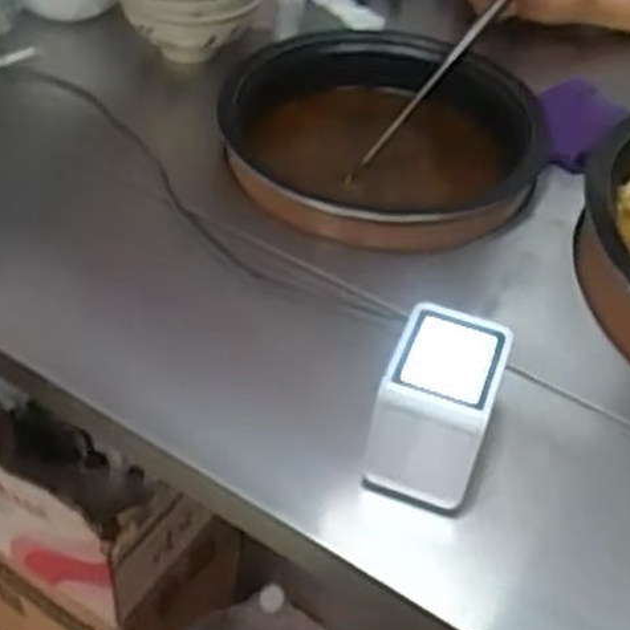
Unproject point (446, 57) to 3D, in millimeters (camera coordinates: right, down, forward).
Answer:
(155, -305, 1209)

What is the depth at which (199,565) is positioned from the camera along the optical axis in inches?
54.16

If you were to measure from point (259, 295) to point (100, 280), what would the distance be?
175 millimetres

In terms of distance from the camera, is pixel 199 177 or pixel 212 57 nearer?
pixel 199 177

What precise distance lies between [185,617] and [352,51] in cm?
76.6

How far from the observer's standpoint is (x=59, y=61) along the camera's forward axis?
1219 millimetres

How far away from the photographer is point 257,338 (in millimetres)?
985

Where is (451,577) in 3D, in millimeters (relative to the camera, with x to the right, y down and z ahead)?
(103, 198, 797)

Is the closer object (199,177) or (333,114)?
(199,177)

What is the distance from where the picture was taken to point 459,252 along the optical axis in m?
1.07

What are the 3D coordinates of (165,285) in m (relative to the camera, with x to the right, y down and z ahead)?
(-0.155, -0.030, 1.055)

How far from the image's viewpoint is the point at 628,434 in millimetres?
898

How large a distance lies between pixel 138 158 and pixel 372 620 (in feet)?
2.22

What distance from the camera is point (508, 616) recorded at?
77.6 cm

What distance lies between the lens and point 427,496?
2.670 ft

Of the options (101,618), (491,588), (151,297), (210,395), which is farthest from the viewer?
(101,618)

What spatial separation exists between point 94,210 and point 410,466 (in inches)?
19.19

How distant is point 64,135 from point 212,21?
0.711 feet

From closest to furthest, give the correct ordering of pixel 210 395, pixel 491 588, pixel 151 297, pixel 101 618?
pixel 491 588, pixel 210 395, pixel 151 297, pixel 101 618

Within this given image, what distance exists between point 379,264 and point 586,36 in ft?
1.67

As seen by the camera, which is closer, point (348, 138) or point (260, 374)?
point (260, 374)

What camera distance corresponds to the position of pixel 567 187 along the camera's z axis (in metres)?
1.14

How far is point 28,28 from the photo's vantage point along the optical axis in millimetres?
1251
